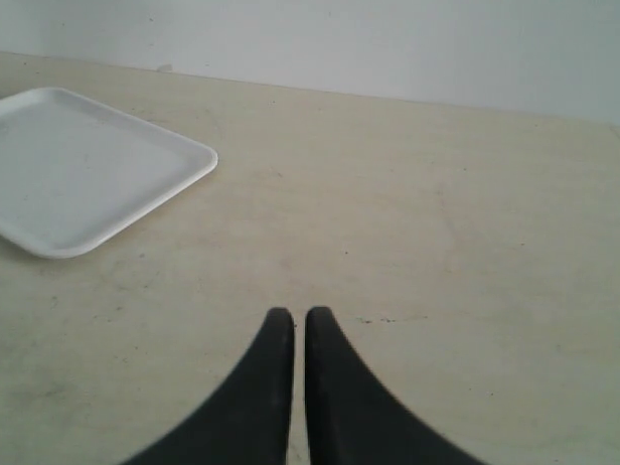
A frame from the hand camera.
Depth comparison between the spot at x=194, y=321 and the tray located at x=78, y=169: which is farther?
the tray located at x=78, y=169
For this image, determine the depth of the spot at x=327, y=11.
roughly 0.59 m
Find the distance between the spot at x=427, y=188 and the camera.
roughly 0.49 m
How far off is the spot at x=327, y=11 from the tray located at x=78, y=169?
roughly 0.34 m
